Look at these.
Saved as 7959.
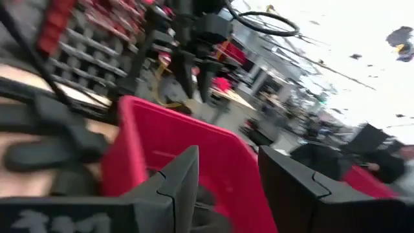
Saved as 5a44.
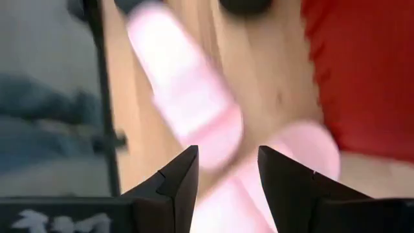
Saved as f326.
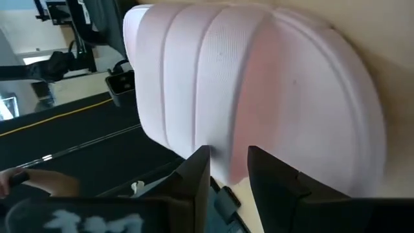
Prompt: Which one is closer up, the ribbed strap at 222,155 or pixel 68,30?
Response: The ribbed strap at 222,155

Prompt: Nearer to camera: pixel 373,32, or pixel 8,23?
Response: Pixel 373,32

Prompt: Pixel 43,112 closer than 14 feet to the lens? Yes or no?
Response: Yes

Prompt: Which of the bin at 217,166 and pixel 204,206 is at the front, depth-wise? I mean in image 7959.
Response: Pixel 204,206

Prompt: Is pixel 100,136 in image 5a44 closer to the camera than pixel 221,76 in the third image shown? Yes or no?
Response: No

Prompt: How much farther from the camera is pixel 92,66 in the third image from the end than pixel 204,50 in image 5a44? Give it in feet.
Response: 5.7 feet

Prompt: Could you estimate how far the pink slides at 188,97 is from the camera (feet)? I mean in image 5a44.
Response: 0.9 feet

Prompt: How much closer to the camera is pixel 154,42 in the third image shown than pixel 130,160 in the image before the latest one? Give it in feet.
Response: 0.7 feet

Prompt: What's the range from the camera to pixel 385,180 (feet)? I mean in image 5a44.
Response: 0.9 feet

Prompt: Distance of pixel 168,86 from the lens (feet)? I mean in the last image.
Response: 0.4 feet

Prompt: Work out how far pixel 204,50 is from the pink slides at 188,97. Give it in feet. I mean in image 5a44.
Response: 0.3 feet

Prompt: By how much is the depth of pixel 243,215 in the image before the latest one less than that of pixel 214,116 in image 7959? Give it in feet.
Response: 11.2 feet

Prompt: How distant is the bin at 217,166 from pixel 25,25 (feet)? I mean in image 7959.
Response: 8.7 feet

